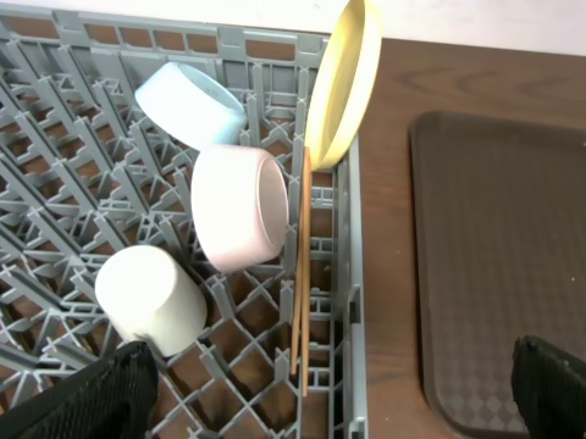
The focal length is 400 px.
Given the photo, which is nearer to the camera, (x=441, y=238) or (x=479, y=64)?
(x=441, y=238)

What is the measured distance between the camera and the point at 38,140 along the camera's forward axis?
432 millimetres

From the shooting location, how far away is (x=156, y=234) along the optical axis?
385 mm

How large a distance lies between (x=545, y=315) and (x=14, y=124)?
25.98 inches

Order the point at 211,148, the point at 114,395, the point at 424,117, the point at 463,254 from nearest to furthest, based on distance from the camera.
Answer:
1. the point at 114,395
2. the point at 211,148
3. the point at 463,254
4. the point at 424,117

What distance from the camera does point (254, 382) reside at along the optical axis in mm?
361

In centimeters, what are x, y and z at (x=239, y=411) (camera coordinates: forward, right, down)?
(34.8, -4.5, 16.7)

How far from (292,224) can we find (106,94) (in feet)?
0.834

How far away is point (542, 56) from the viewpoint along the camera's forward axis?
2.077 feet

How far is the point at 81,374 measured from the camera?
0.076 meters

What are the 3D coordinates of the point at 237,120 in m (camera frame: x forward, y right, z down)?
(0.415, -0.056, -0.102)

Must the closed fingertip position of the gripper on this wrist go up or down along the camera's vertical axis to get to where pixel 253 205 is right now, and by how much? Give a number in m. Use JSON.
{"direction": "up", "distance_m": 0.045}

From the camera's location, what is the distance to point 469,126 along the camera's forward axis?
53.0 centimetres

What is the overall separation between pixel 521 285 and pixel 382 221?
169 mm

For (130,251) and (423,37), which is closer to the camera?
(130,251)

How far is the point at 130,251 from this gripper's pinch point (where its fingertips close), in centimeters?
25.4

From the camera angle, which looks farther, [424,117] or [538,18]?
[538,18]

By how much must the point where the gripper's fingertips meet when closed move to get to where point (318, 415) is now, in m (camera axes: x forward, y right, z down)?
(0.249, 0.014, 0.137)

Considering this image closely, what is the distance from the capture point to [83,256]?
1.342ft

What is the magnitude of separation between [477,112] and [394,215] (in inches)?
9.21

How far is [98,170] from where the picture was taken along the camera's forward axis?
1.592ft

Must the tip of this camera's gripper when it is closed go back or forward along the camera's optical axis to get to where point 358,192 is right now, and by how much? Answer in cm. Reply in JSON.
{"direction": "forward", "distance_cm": 26.1}

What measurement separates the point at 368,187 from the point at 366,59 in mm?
175

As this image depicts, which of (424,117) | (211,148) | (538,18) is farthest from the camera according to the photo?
(538,18)

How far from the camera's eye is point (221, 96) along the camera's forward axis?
454 millimetres

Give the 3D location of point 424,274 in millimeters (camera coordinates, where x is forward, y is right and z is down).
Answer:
(415, 141, 60)

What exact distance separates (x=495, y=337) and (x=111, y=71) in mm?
562
